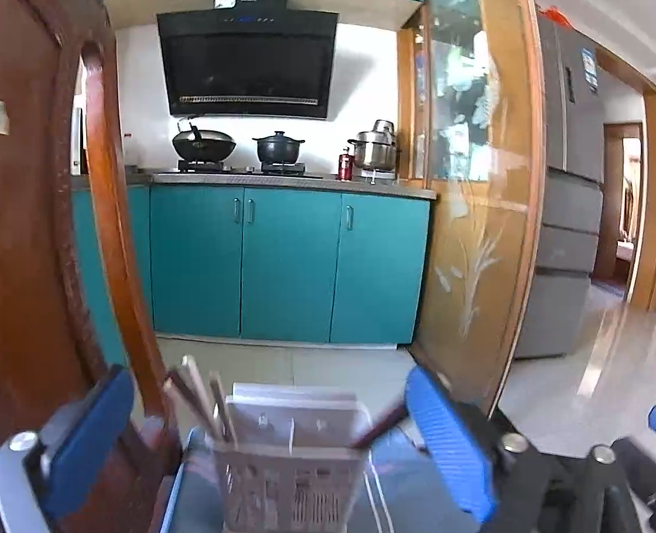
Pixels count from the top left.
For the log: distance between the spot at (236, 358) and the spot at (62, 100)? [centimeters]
approx. 146.5 centimeters

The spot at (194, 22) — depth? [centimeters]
approx. 139.4 centimeters

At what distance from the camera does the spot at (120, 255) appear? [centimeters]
approx. 31.4 centimeters

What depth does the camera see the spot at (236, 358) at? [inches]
approx. 61.1 inches

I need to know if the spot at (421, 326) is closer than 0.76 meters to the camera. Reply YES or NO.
NO

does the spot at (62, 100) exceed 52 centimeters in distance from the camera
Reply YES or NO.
NO

